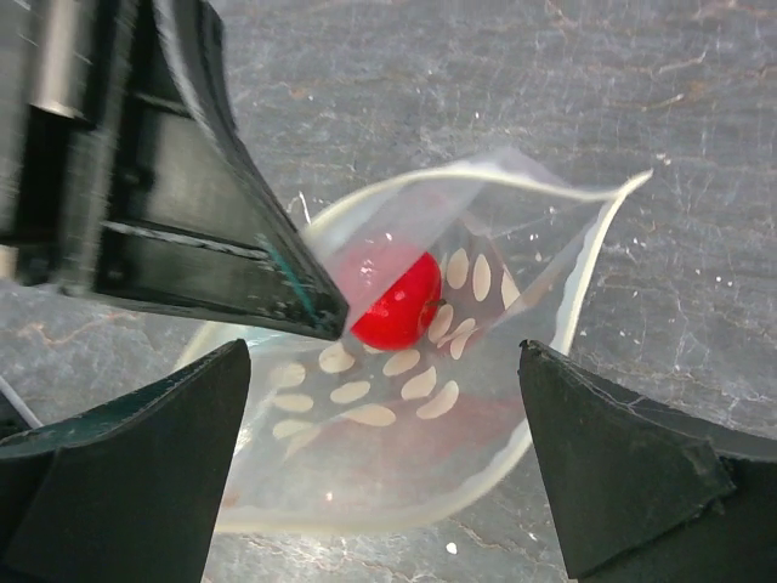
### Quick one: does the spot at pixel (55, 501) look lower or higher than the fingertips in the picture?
Lower

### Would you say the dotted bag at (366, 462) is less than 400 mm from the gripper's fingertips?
Yes

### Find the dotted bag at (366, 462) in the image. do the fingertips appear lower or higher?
Higher

